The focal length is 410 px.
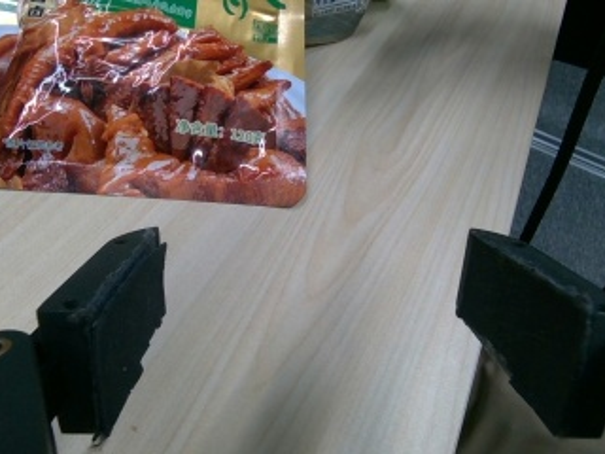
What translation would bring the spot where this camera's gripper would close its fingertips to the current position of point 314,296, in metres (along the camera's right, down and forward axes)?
(0.002, 0.021, 0.053)

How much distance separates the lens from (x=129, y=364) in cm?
7.6

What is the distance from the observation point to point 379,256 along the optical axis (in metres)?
0.181

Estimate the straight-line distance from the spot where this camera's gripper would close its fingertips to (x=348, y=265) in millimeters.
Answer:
66

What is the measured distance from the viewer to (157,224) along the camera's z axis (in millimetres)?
172

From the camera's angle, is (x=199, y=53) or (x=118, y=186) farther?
(x=199, y=53)

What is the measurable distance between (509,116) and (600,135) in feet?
4.373

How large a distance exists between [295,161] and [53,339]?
146mm

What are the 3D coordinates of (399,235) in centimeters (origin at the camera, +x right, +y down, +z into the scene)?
(4.4, 0.4, 18.9)

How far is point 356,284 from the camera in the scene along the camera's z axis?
6.75 inches

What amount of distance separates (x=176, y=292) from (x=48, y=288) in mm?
48

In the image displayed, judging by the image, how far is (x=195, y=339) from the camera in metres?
0.148

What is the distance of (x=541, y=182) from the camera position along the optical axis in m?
1.147

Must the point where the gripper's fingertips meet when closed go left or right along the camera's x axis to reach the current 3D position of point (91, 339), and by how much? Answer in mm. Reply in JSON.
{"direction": "left", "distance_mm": 36}

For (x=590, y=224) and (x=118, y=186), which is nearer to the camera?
(x=118, y=186)

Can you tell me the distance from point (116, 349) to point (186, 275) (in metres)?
0.092

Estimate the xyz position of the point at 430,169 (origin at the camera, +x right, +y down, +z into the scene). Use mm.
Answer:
(65, -30, 216)

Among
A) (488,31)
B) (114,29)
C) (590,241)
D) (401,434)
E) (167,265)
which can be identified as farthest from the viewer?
(590,241)

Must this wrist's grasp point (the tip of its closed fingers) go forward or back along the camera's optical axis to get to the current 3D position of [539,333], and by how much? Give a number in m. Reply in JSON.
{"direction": "back", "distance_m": 0.039}

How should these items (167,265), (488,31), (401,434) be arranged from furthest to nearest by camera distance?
(488,31) > (167,265) > (401,434)

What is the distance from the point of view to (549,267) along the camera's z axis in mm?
77

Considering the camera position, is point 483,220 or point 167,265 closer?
point 167,265

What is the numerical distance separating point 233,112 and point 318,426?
0.141 meters

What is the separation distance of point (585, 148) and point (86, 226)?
145.4 cm

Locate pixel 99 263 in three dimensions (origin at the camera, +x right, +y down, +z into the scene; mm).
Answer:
(-39, 7, 76)

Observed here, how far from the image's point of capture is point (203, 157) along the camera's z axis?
187mm

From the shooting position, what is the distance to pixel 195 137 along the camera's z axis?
18.8 centimetres
